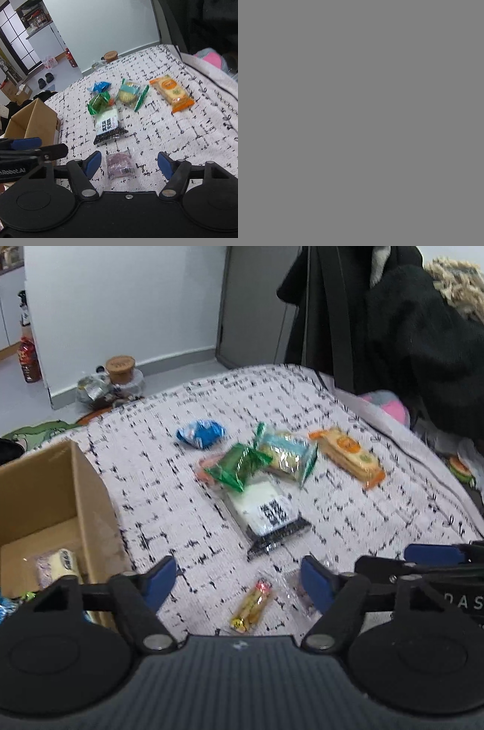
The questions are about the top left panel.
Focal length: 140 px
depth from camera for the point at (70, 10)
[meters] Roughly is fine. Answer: ~0.90 m
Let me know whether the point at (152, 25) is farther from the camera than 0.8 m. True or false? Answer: true
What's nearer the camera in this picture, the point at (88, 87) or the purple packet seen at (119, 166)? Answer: the purple packet seen at (119, 166)
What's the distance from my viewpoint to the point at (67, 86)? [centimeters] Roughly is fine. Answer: ~148 cm
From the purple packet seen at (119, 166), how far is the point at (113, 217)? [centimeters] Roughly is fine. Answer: ~17 cm
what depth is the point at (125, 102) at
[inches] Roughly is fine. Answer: ~12 in
